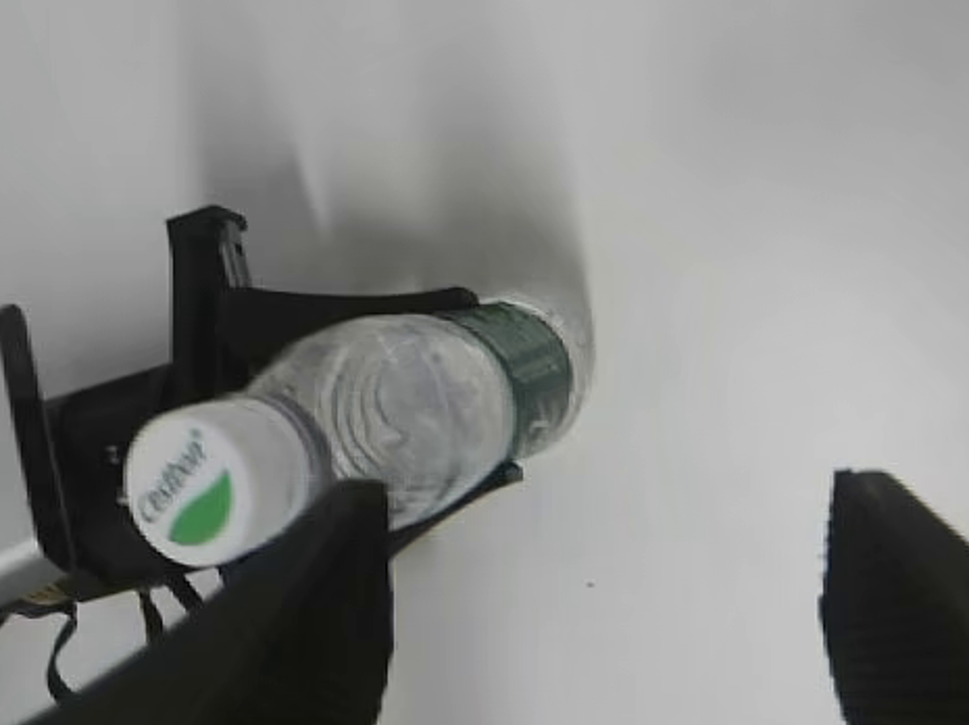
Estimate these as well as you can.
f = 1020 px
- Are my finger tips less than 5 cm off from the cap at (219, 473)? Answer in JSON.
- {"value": false}
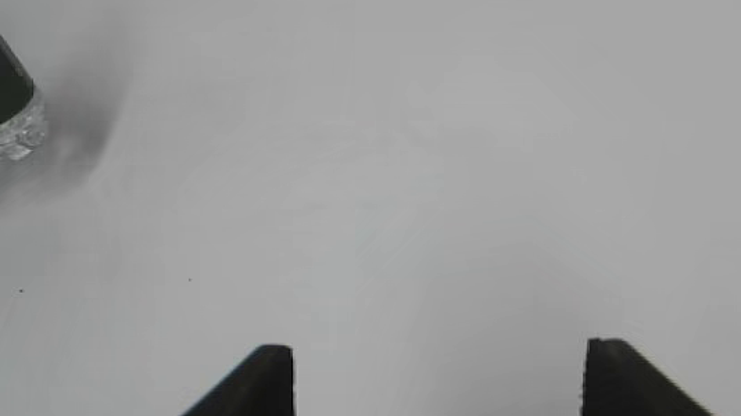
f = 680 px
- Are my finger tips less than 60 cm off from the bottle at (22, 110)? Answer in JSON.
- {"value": true}
